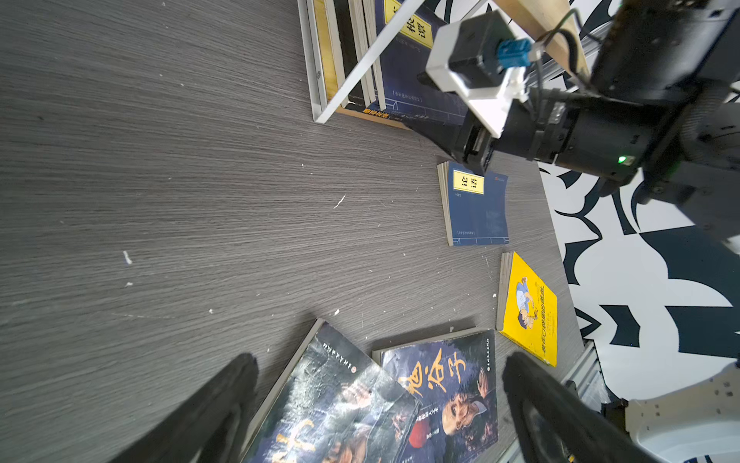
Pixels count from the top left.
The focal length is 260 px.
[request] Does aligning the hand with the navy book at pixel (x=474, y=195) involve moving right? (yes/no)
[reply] Yes.
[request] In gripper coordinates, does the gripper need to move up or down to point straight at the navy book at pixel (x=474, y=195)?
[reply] down
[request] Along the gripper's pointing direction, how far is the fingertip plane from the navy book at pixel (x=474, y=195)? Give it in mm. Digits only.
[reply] 375
